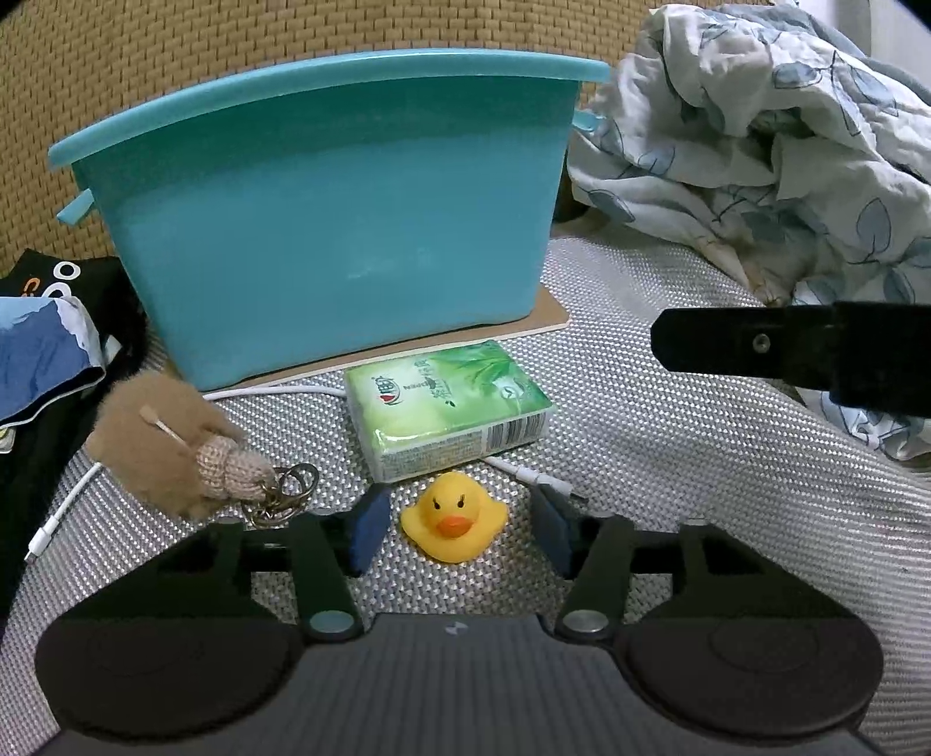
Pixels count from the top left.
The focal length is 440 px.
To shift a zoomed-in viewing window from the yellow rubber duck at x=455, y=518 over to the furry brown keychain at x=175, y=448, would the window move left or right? left
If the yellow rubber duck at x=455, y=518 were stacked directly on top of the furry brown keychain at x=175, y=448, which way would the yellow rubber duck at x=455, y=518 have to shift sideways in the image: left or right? left
